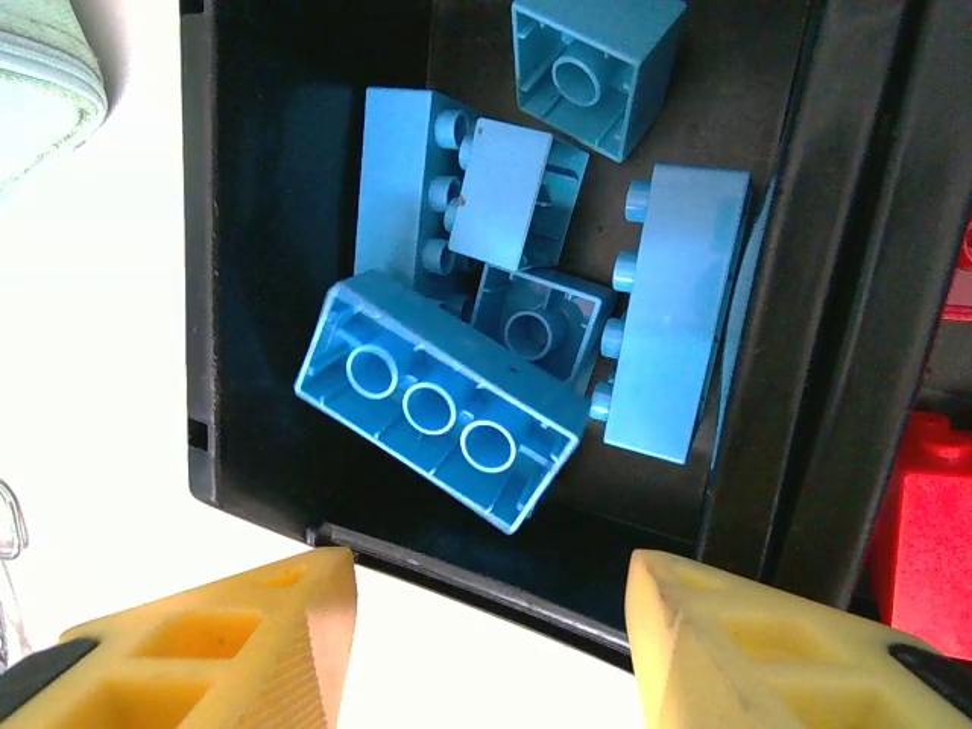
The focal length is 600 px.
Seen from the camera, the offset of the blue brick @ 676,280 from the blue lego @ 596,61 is 16 mm to the right, 48 mm down and 4 mm back.
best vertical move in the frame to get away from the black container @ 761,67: down
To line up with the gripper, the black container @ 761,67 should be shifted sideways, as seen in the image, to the left.
